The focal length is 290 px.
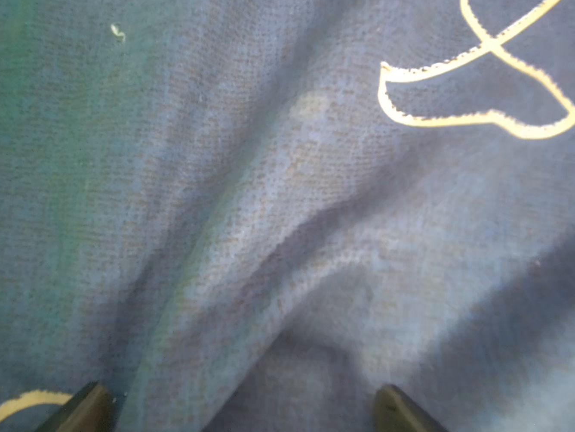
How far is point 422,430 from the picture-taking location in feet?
0.251

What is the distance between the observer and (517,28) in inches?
5.29

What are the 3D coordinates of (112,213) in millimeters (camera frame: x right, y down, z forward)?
(-59, -1, 88)

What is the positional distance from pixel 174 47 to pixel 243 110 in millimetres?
33

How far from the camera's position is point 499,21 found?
13.3 centimetres

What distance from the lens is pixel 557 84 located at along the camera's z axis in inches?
5.34

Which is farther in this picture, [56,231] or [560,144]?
[560,144]

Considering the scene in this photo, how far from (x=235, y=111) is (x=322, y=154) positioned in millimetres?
35

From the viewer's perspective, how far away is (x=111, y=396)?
8.4 cm

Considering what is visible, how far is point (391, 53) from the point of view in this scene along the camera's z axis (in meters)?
0.117

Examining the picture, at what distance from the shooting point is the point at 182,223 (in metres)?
0.096

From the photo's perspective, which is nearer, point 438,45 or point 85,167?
point 85,167

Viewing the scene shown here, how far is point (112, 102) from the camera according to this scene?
0.094 metres

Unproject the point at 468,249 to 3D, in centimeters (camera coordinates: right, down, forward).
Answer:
(6.3, 1.1, 11.8)

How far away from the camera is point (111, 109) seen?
93 millimetres

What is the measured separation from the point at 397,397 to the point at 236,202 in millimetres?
70

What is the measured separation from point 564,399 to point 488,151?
0.083m

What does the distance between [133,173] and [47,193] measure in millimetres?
31

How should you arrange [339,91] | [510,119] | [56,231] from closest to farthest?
[56,231], [339,91], [510,119]

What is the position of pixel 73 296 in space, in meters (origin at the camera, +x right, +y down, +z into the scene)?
(-0.069, 0.025, 0.083)

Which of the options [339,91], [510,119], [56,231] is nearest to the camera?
[56,231]

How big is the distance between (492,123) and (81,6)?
16.2 cm
